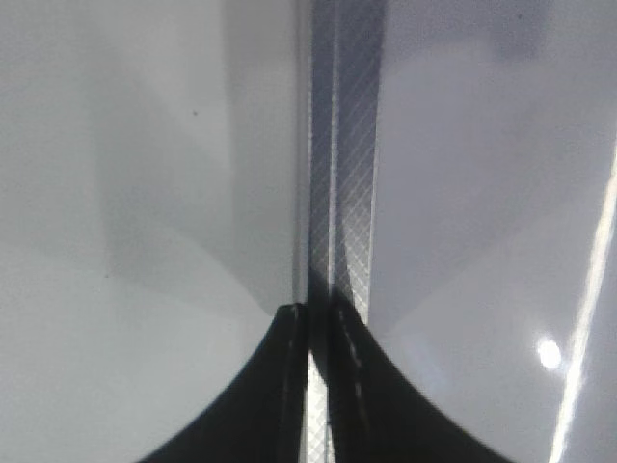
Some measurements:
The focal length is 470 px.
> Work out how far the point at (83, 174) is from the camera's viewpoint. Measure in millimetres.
138 mm.
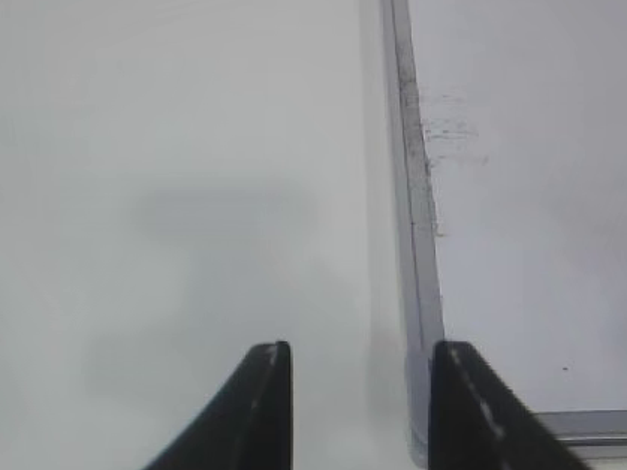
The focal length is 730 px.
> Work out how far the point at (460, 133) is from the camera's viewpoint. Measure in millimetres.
453 mm.
